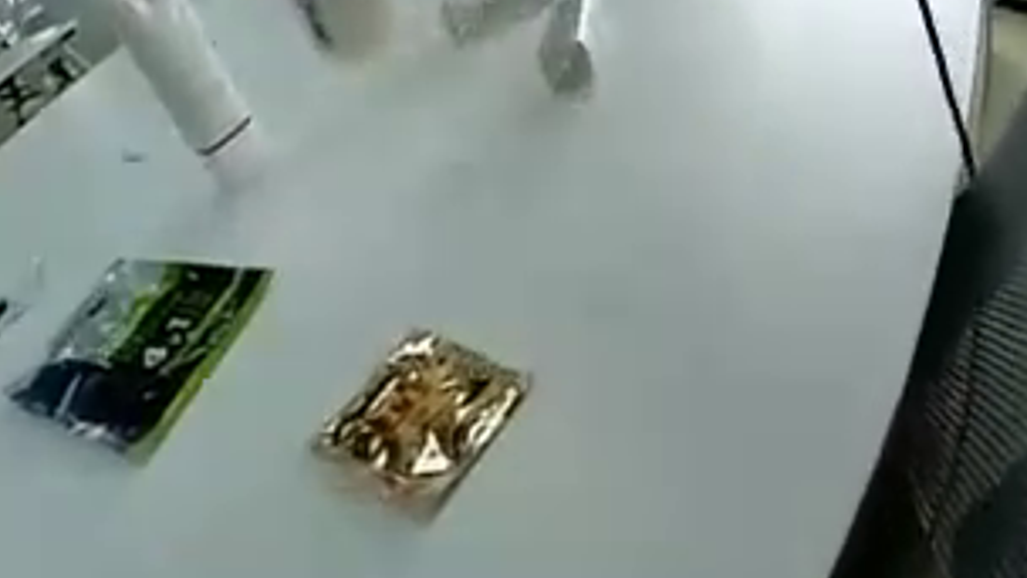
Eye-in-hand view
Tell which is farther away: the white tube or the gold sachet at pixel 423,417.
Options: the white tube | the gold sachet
the white tube
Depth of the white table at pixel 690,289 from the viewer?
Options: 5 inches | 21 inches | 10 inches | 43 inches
10 inches
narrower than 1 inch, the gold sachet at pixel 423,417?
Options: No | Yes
No
